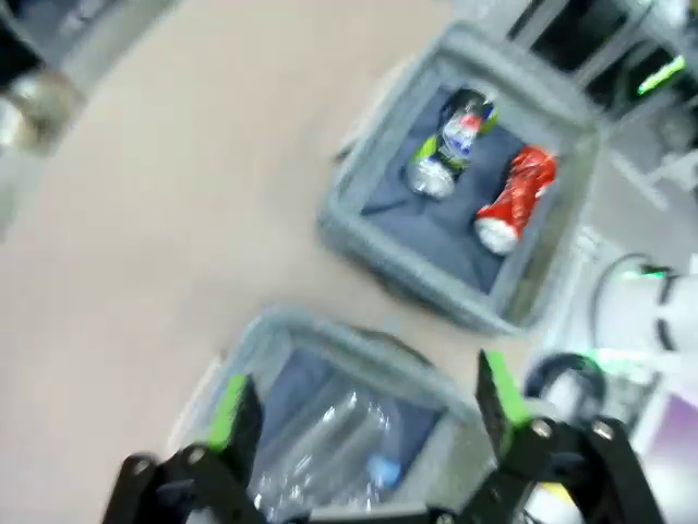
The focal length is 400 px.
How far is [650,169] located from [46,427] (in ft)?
7.909

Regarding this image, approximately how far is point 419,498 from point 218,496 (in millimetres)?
322

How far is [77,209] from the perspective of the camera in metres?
0.355

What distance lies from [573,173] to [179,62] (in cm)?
48.6

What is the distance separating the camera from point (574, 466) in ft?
0.279

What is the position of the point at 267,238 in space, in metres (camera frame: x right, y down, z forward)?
(-0.081, -0.029, 0.383)

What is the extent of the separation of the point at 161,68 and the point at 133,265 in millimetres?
238

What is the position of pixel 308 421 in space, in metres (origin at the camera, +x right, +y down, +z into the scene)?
(-0.040, 0.148, 0.360)

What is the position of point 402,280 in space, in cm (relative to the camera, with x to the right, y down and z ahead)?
(4.7, 1.0, 34.9)

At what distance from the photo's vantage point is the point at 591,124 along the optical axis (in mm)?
379

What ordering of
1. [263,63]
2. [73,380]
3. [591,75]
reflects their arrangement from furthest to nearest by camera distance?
[591,75] > [263,63] > [73,380]

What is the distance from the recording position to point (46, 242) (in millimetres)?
343

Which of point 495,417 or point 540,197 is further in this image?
point 540,197

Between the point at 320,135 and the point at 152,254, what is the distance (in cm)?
21.4

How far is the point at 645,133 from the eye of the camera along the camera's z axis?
1.645m

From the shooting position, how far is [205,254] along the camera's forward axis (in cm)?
37.1

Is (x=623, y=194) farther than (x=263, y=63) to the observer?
Yes

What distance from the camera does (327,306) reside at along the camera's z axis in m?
0.382

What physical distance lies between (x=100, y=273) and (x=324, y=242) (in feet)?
0.774

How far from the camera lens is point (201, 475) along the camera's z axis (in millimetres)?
90

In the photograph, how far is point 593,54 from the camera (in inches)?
45.54

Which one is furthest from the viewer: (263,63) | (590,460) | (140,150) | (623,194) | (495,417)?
(623,194)
